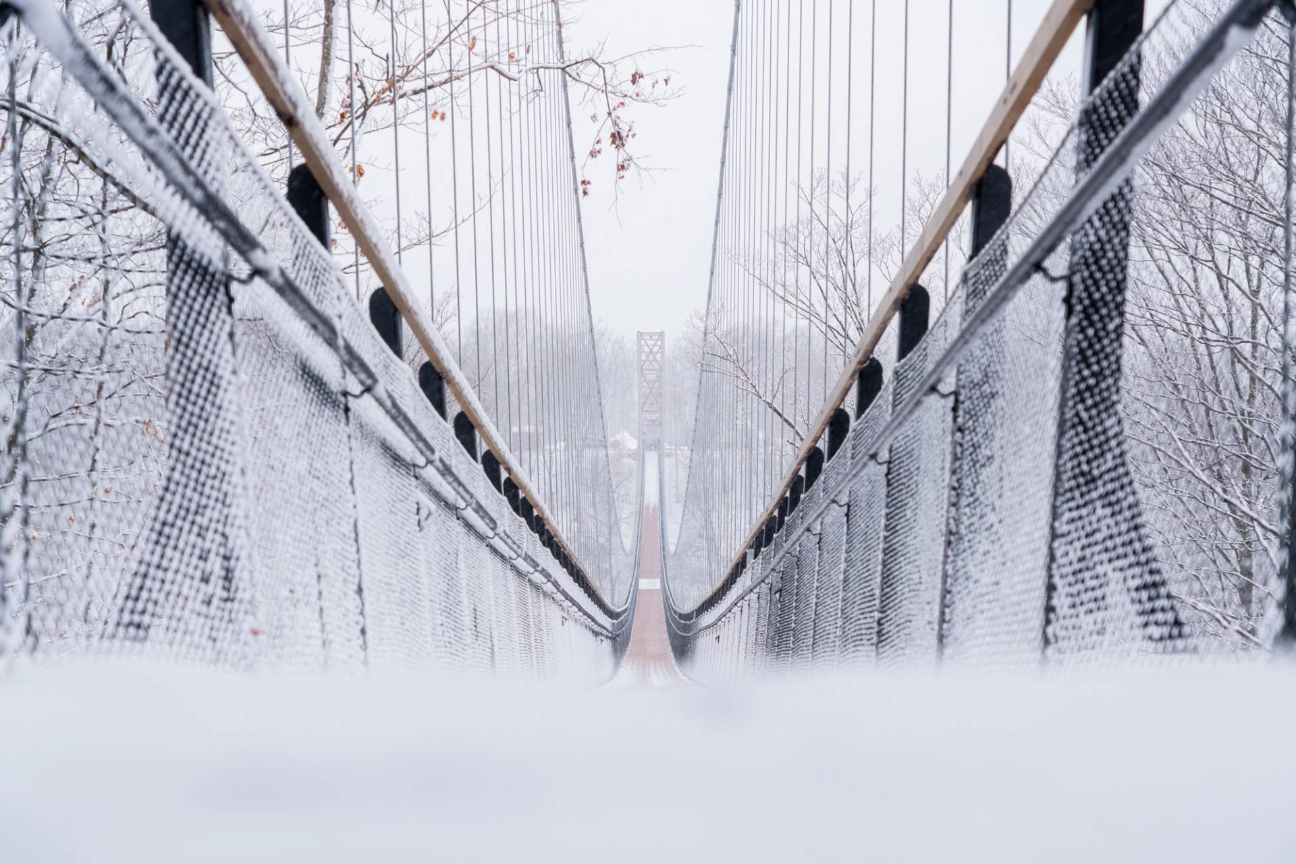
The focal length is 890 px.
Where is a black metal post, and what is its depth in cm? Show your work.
Location: (979, 417)
Endpoints: (943, 651), (994, 164)
Span in the image = √((994 - 943)² + (651 - 164)²) = 490 px
Physical span ≈ 115.0 cm
Depth = focal length × physical span / span in the image = 890 × 115.0 / 490 = 208.9 cm
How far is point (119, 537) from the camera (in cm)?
191.0
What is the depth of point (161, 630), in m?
1.891
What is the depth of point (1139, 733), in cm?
182.7
